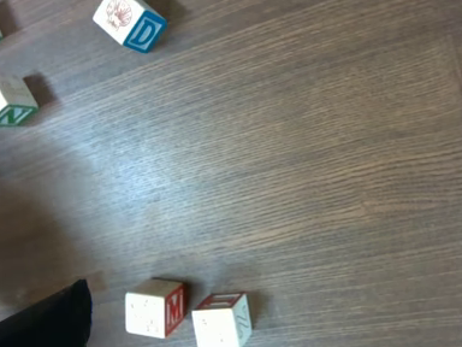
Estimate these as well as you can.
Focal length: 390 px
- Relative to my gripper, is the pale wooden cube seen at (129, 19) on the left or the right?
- Compared with the jaws, the pale wooden cube seen at (129, 19) is off to the left.
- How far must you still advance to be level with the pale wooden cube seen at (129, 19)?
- The along-axis distance from the fingertips to the pale wooden cube seen at (129, 19) works out to 0.206 meters.
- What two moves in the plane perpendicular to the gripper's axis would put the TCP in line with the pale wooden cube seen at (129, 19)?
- To center the pale wooden cube seen at (129, 19) on the tool axis, the gripper moves 0.102 meters left and 0.050 meters up.
